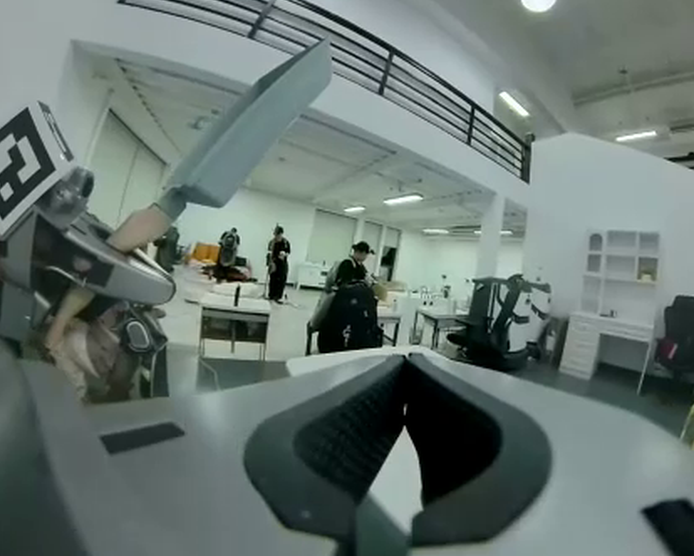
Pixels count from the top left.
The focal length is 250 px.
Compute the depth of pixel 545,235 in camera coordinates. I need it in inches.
I'd say 116.5 in.
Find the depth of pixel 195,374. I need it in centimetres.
Maybe 195.8 cm.
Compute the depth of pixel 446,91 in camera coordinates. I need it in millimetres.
About 2840 mm.
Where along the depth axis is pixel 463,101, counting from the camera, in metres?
Pixel 463,101 sits about 2.931 m away.
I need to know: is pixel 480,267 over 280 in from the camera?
no
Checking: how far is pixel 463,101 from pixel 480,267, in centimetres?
roughly 258.6 cm
